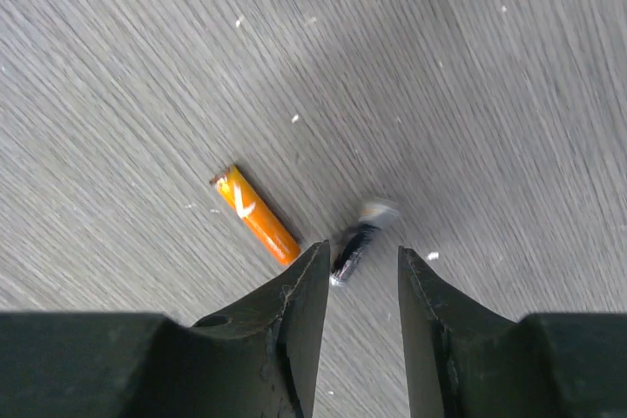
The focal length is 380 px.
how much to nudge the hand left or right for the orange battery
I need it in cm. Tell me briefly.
Close to 4.7 centimetres to the left.
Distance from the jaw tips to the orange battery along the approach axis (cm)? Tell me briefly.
Roughly 1.3 centimetres ahead of the tips.
